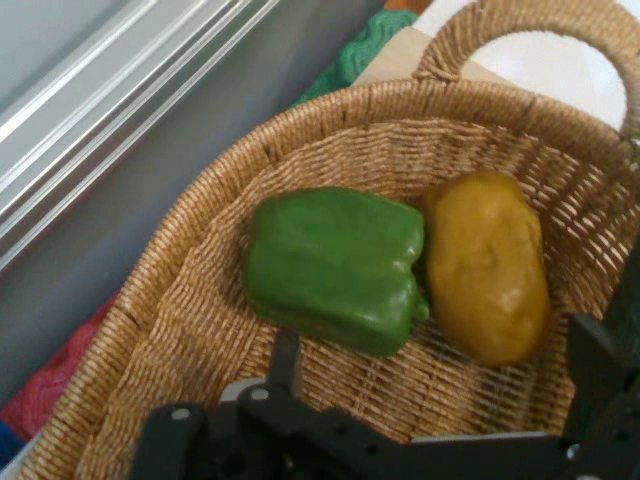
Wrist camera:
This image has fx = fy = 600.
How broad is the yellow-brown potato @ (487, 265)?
5.2 cm.
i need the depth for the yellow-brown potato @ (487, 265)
26.6 cm.
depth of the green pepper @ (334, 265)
25.4 cm.
